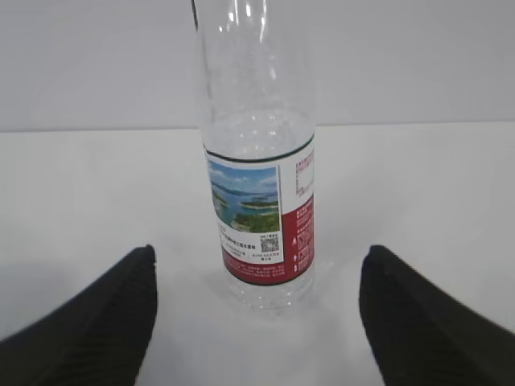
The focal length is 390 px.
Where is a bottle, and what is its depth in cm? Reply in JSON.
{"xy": [238, 96], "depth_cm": 18.6}
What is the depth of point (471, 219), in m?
0.327
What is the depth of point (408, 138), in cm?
44.3
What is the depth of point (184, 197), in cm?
38.6
